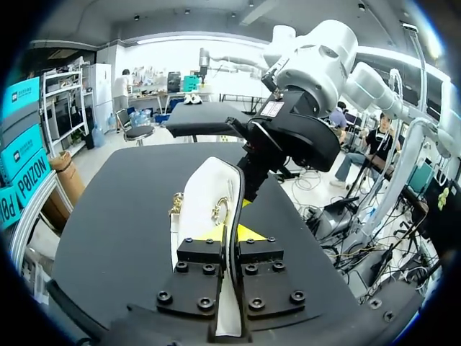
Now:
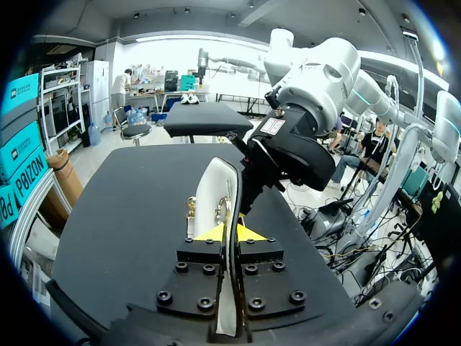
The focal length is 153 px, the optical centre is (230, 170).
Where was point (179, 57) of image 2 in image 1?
[181, 57]
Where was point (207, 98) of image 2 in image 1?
[211, 98]
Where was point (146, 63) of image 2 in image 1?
[148, 65]
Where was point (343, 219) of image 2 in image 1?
[349, 218]
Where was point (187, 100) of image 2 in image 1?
[190, 100]
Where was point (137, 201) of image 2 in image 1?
[137, 201]
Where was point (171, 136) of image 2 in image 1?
[174, 136]
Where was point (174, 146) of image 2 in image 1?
[176, 145]
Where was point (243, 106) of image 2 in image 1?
[246, 105]
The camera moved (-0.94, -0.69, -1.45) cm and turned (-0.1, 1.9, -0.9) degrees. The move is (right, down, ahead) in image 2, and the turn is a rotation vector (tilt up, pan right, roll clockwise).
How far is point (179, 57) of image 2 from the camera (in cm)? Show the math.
In image 1: (181, 57)
Lens distortion: too large to triangulate
Depth by eye: about 358.0 cm
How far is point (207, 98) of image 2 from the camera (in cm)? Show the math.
In image 1: (211, 98)
Lens distortion: too large to triangulate
Depth by eye: about 416.0 cm
